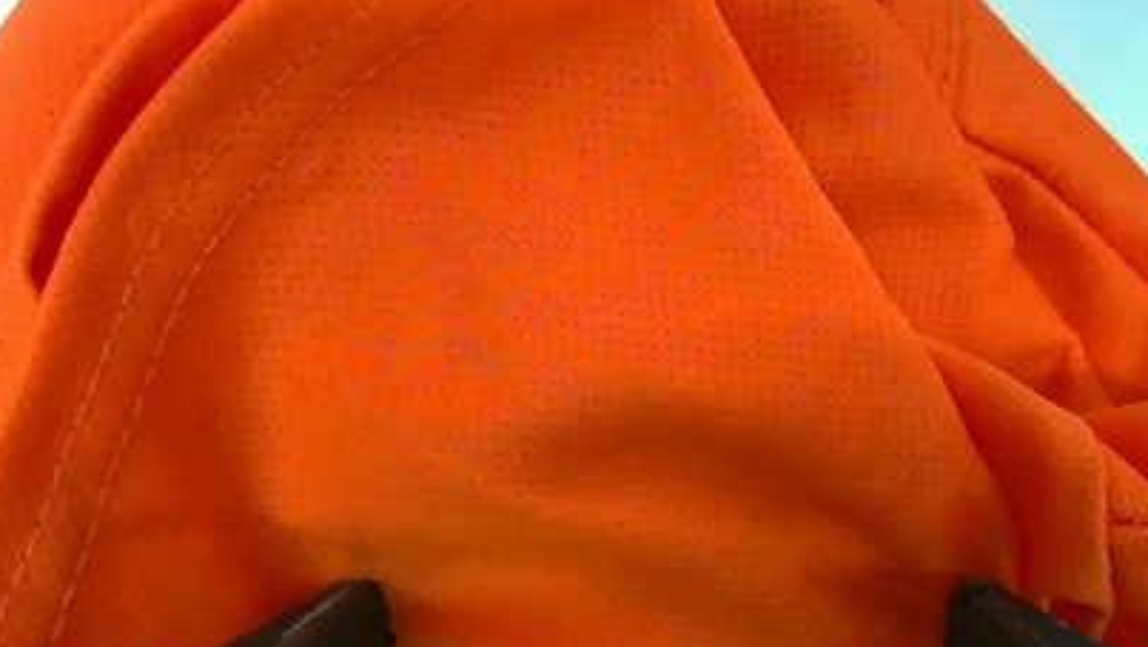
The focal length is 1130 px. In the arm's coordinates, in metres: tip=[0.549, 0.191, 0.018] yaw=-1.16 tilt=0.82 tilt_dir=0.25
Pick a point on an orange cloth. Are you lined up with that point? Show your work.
Orange cloth: at (494, 195)
Spot straight below the gripper: (659, 605)
Error right in the picture ≈ -0.021 m
Error up in the picture ≈ 0.052 m
Picture right, in the arm's axes = (cos(yaw), sin(yaw)) = (cos(-1.16), sin(-1.16)) = (0.399, -0.917)
Picture up, in the arm's axes = (-sin(yaw), cos(yaw)) = (0.917, 0.399)
Move = error right × picture right + error up × picture up = -0.021 × (0.399, -0.917) + 0.052 × (0.917, 0.399) = (0.039, 0.040) m
Goal = tip + move = (0.549, 0.191) + (0.039, 0.040) = (0.588, 0.231) m
Length of the move = √(0.039² + 0.040²) = 0.056 m
Lined up (within 0.02 m)? 0.056 ≥ 0.02, so no
